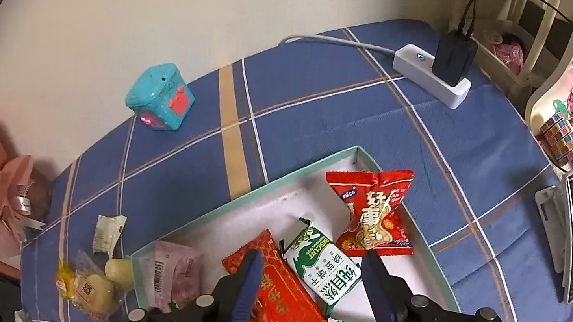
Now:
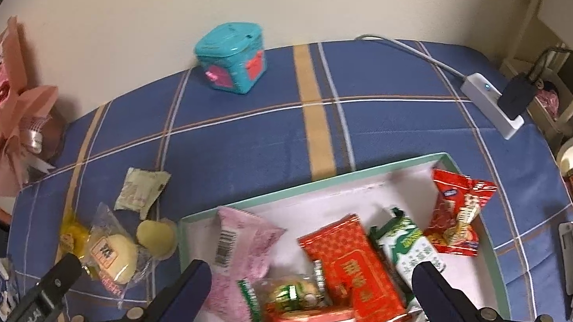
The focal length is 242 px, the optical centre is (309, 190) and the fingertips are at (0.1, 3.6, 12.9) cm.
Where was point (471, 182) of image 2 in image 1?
[376, 176]
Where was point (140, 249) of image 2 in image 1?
[113, 283]
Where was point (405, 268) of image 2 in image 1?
[313, 280]
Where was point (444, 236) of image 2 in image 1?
[358, 240]
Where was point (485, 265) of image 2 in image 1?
[423, 262]
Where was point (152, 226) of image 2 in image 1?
[114, 263]
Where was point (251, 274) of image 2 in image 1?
[180, 296]
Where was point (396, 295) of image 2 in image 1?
[312, 306]
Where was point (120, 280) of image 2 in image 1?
[101, 311]
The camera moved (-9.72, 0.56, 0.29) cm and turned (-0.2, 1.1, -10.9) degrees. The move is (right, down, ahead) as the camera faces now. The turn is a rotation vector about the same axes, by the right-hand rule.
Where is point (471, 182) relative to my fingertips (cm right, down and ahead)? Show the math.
In image 1: (376, 176)
Lens distortion: too large to triangulate
Depth ≈ 18.4 cm
Right of the camera ≈ 14.7 cm
Down from the camera ≈ -0.8 cm
From the fingertips = (right, down, depth) - fingertips = (14.7, -0.8, 18.4) - (0.1, 3.6, 12.9) = (14.6, -4.4, 5.5) cm
Is that point where the fingertips would close? no
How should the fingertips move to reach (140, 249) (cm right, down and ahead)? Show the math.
In image 1: (113, 283)
Lens distortion: too large to triangulate
Depth ≈ 21.7 cm
Right of the camera ≈ -18.9 cm
Down from the camera ≈ 6.6 cm
From the fingertips = (right, down, depth) - fingertips = (-18.9, 6.6, 21.7) - (0.1, 3.6, 12.9) = (-19.0, 3.0, 8.8) cm
Is that point where the fingertips would close? no
